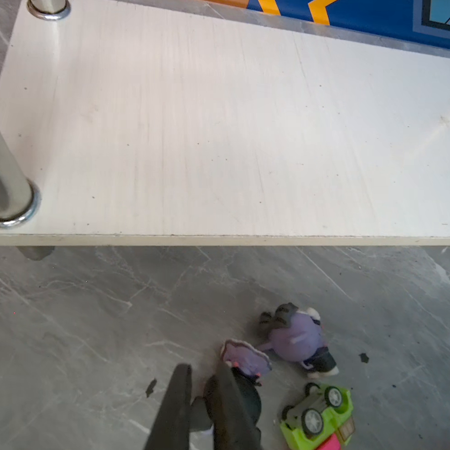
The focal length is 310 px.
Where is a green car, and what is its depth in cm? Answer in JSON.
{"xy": [321, 417], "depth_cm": 19.0}
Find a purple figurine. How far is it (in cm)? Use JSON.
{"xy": [291, 329], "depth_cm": 20.4}
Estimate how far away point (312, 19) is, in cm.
46.7
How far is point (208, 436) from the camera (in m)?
0.20
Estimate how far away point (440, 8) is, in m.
0.47
